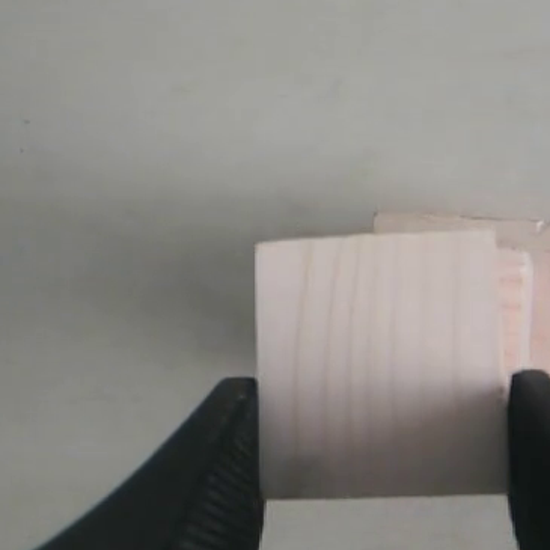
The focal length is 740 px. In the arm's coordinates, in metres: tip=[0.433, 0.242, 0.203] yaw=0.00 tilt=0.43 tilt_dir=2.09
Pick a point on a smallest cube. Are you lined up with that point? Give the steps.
Smallest cube: pixel (374, 329)
Where the gripper would land: (381, 432)
Gap right in the picture ≈ -0.001 m
Gap up in the picture ≈ 0.018 m
Picture right, in the arm's axes = (cos(yaw), sin(yaw)) = (cos(0.00), sin(0.00)) = (1.000, 0.000)
Picture up, in the arm's axes = (-sin(yaw), cos(yaw)) = (0.000, 1.000)
Move = gap right × picture right + gap up × picture up = -0.001 × (1.000, 0.000) + 0.018 × (0.000, 1.000) = (-0.001, 0.018) m
Goal = tip + move = (0.433, 0.242) + (-0.001, 0.018) = (0.432, 0.260) m
Distance to move = √((-0.001)² + 0.018²) = 0.018 m
Lined up (within 0.02 m)? 0.018 < 0.02, so yes
